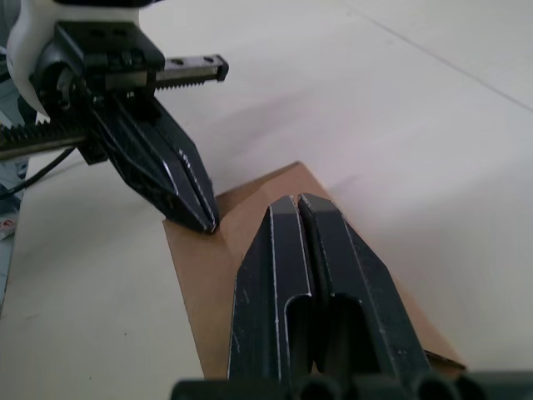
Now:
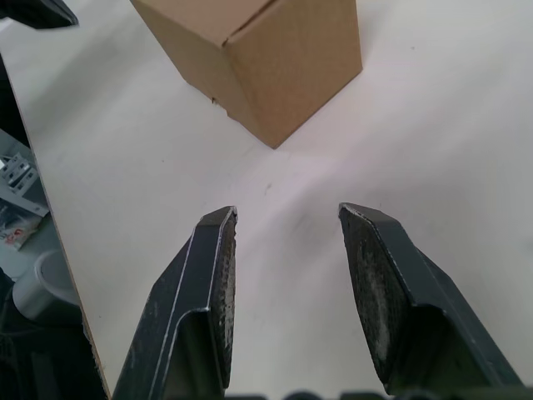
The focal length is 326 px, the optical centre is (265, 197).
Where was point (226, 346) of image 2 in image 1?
on the gripper
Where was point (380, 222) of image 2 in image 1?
on the gripper
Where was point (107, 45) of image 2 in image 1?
hidden
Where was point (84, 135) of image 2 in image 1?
[71, 272]
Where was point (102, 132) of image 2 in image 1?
[91, 282]
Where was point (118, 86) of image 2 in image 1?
[133, 219]
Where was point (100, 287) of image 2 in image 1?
out of view
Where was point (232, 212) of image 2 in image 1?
on the gripper
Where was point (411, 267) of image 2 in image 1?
on the gripper
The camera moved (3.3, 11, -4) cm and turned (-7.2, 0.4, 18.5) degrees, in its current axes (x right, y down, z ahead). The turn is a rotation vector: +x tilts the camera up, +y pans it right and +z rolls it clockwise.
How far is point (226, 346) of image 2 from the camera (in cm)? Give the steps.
In image 1: it moves with the camera, so can't triangulate
Estimated depth ≈ 6.9 cm
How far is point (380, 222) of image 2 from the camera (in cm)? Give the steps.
In image 1: it moves with the camera, so can't triangulate
Estimated depth ≈ 7.4 cm
